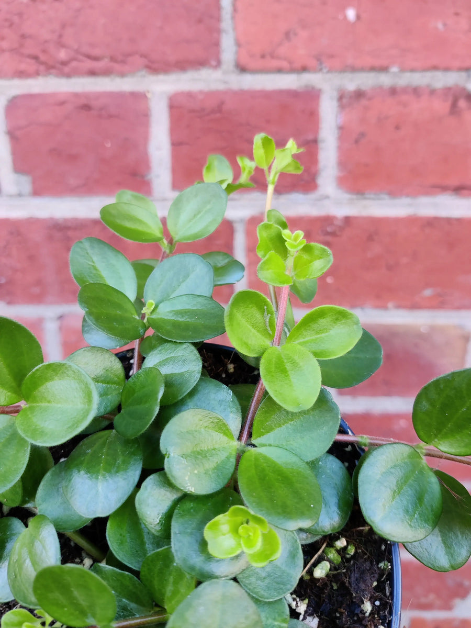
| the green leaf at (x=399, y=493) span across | 1.2 in |
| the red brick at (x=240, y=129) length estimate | 3.9 in |
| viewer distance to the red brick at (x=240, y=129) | 17.5 in |
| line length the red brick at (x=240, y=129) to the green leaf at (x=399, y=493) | 11.1 in |
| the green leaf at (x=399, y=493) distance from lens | 9.9 in |
